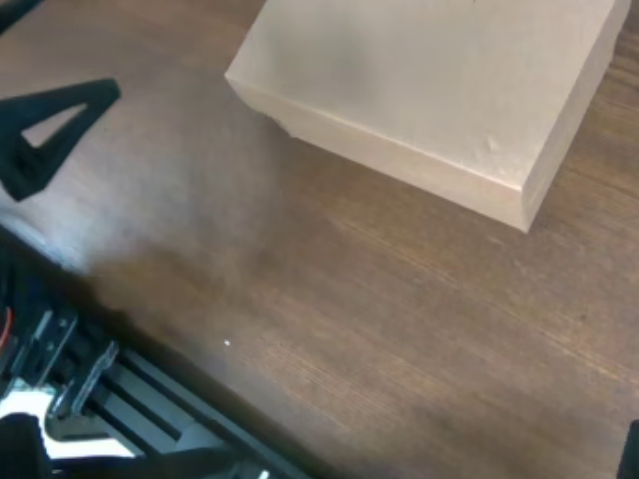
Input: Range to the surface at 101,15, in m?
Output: 0.573 m
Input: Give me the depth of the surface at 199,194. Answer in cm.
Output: 48.6 cm
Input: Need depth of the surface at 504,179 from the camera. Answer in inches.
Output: 11.8 in
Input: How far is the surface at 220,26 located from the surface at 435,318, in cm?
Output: 31.1 cm
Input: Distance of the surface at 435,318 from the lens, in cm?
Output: 39.9 cm
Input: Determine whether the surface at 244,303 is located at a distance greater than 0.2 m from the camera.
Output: Yes
